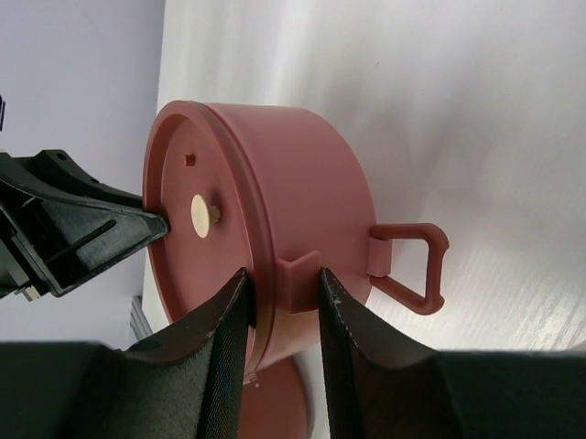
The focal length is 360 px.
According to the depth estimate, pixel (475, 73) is 18.6 cm from the camera.
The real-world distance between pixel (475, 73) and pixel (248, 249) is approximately 15.3 cm.
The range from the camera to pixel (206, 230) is 16.7 cm.
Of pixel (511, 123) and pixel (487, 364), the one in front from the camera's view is pixel (487, 364).
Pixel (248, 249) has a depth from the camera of 12.9 cm.
